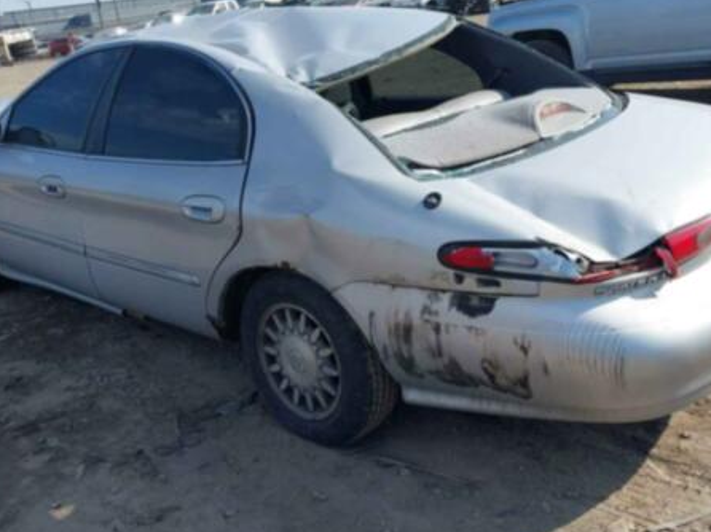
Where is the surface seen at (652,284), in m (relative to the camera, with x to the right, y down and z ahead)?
(0.89, 0.05, 2.68)

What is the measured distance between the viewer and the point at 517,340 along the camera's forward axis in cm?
269

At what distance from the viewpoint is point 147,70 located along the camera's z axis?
391 centimetres

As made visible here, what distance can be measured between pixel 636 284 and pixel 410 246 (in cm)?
70

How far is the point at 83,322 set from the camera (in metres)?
4.96

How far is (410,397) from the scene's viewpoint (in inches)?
121

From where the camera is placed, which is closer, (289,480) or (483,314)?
(483,314)

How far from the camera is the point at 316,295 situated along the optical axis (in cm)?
316

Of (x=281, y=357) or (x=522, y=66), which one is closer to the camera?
(x=281, y=357)

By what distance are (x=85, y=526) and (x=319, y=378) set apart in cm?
98

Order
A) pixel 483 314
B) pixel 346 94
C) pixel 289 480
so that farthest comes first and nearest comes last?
pixel 346 94 → pixel 289 480 → pixel 483 314

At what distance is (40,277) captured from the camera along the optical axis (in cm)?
477

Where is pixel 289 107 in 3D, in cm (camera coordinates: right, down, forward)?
(-25, -60, 330)

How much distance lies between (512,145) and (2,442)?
97.1 inches

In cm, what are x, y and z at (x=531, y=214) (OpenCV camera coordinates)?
(55, -16, 278)

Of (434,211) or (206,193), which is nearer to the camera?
(434,211)

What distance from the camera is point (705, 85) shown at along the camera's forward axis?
9.81m

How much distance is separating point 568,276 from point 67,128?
272 cm

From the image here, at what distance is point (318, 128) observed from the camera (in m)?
3.20

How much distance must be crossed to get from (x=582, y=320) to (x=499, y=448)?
900 mm

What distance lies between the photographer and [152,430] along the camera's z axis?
3.73 m

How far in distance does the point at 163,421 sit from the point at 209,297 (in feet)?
2.03

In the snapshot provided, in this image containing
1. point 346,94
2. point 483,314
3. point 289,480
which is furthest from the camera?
point 346,94
